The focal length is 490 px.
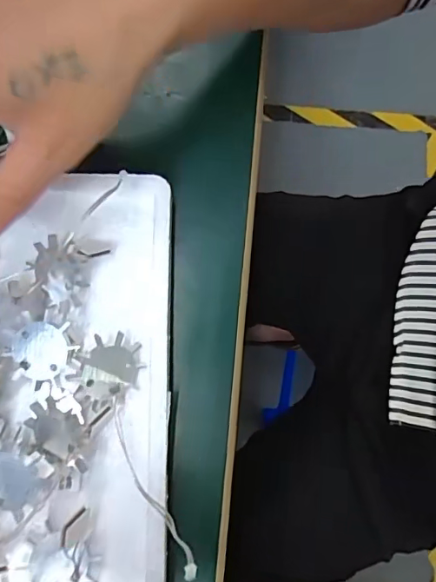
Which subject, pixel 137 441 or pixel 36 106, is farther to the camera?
pixel 137 441

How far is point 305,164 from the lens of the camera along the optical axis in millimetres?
1127

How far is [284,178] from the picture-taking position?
1139 mm

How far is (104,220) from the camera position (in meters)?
0.280

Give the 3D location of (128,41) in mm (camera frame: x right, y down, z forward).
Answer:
(-38, -105, 202)

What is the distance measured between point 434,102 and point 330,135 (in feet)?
0.777

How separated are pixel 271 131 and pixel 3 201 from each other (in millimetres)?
948

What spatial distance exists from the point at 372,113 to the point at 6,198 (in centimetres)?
105.1

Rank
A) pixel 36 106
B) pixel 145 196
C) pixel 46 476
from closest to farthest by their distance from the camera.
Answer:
pixel 36 106 → pixel 46 476 → pixel 145 196

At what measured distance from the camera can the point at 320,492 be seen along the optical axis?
50.7 centimetres

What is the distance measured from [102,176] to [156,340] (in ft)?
0.319

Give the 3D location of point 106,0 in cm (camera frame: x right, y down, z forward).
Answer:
(-4.6, -12.0, 19.6)

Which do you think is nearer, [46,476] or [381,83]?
[46,476]

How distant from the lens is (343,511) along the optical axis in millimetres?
489

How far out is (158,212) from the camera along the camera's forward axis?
0.905 feet

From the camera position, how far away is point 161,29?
0.205m

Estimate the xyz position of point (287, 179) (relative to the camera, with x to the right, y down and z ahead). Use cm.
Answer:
(16.1, -26.2, 114.0)

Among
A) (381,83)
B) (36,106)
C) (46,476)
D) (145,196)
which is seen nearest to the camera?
(36,106)

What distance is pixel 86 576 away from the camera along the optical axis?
0.249m

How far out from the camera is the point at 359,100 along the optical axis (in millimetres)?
1073

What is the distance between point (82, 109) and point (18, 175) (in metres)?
0.040

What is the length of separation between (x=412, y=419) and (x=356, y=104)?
863mm
